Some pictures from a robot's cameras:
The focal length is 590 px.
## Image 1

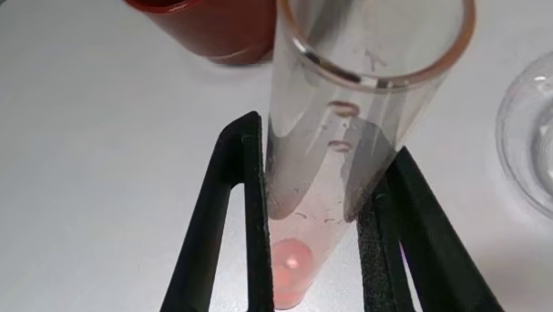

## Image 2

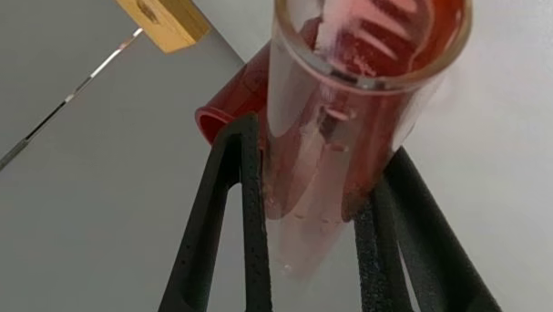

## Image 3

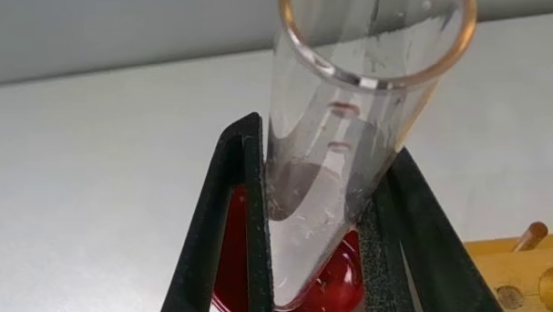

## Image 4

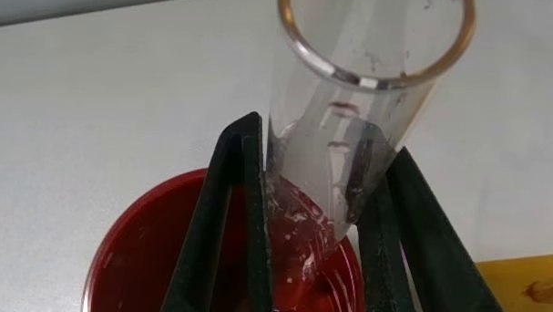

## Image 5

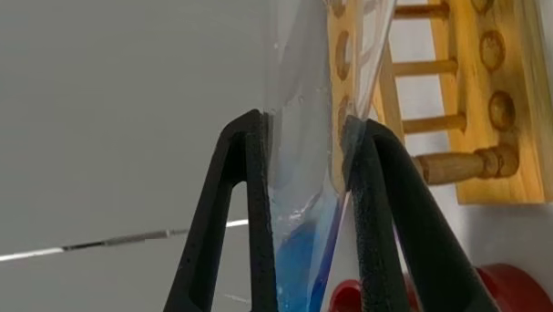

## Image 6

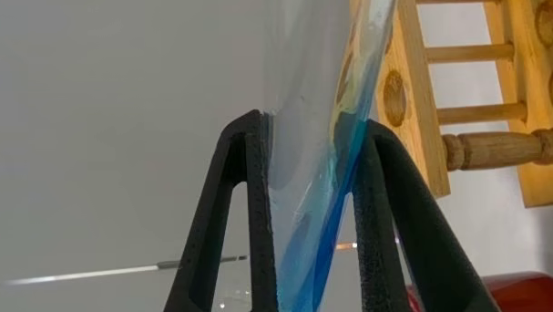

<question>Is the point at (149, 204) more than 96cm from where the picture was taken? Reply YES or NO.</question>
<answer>NO</answer>
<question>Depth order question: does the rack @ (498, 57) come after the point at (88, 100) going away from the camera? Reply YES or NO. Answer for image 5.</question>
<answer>NO</answer>
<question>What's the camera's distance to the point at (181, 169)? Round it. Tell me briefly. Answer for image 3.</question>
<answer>About 39cm.</answer>
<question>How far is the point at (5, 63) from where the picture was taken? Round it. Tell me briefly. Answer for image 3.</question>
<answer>Roughly 43cm.</answer>
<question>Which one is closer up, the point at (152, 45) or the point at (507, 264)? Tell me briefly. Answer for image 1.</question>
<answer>the point at (507, 264)</answer>
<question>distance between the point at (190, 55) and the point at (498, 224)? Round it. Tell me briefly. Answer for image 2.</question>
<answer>25cm or so.</answer>
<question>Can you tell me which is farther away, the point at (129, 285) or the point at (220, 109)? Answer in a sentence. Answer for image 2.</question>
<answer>The point at (129, 285) is further away.</answer>
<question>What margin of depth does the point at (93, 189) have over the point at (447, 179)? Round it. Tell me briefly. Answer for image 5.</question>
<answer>About 16cm.</answer>
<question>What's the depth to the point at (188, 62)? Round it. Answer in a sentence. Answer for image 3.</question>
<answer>That's 43cm.</answer>
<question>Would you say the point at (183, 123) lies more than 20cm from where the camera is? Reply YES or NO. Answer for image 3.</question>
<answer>YES</answer>
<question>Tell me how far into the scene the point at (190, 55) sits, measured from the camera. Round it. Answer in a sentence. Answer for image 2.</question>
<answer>The depth is 44cm.</answer>
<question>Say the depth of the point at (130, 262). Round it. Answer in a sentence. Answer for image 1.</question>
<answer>The camera is 38cm from the point at (130, 262).</answer>
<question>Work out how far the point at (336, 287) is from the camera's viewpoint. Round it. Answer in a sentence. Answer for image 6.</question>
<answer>The camera is 43cm from the point at (336, 287).</answer>
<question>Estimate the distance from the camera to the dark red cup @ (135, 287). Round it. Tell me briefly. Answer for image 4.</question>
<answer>Estimated at 19cm.</answer>
